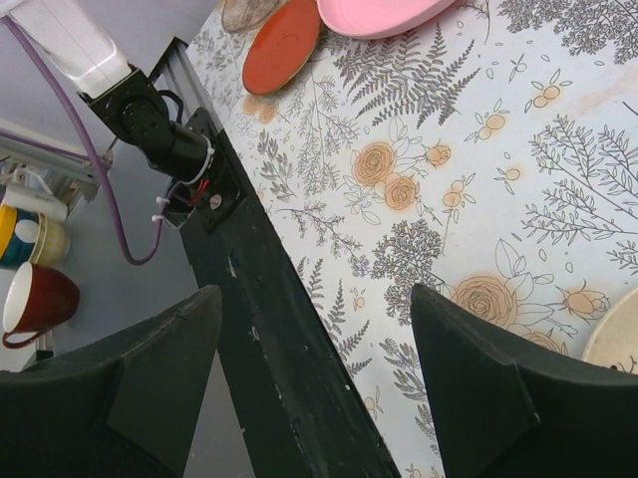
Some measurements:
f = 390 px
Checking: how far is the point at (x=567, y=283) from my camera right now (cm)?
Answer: 21.9
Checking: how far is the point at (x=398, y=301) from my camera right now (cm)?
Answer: 28.3
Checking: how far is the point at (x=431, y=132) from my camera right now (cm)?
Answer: 30.2
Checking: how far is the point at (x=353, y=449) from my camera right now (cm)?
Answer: 27.5
